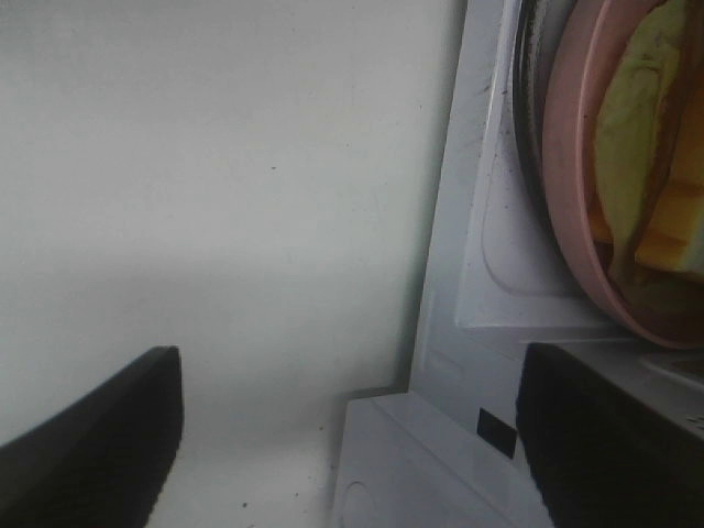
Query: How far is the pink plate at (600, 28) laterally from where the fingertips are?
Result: right 9.9 cm
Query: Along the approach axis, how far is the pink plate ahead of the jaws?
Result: approx. 12.7 cm
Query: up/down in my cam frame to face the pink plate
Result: up
